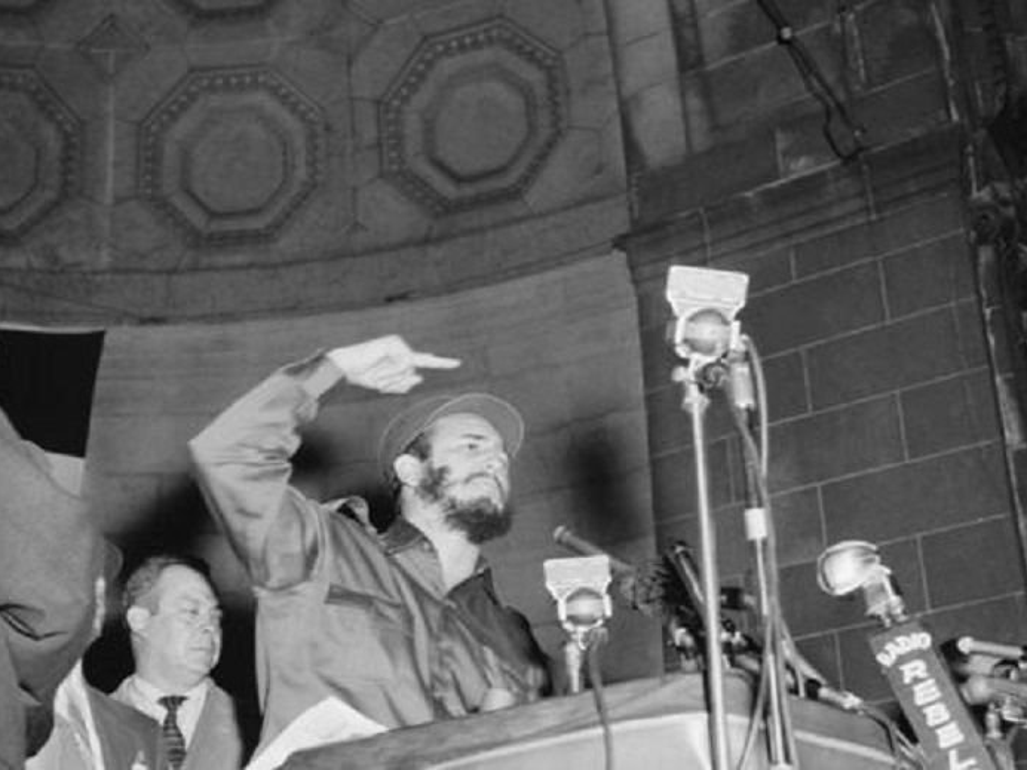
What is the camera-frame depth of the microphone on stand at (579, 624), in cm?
405.5
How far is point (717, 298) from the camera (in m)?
3.439
